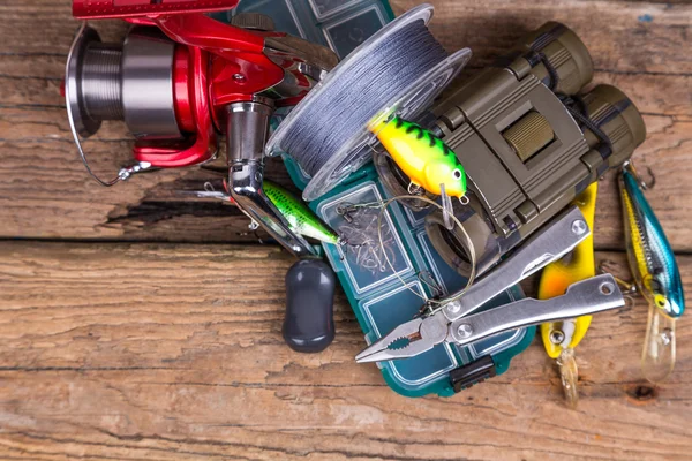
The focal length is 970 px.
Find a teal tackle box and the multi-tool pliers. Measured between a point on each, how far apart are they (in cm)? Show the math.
Teal tackle box: at (397, 296), depth ~ 50.7 cm
Multi-tool pliers: at (510, 314), depth ~ 49.0 cm
Offset across the image ~ 5.7 cm
Depth offset = 50.7 - 49.0 = 1.7 cm
Distance = sqrt(offset across the image**2 + depth offset**2) = sqrt(5.7**2 + 1.7**2) = 5.9 cm
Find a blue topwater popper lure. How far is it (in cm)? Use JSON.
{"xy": [652, 276], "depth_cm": 51.1}
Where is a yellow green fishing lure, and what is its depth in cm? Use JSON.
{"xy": [422, 157], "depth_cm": 44.0}
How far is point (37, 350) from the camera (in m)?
0.516
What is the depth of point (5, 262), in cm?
51.9
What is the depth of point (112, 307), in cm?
51.8
